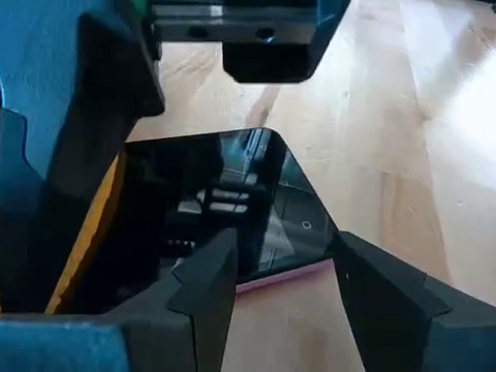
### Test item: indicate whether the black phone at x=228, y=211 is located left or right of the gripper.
Pretty sure it's left.

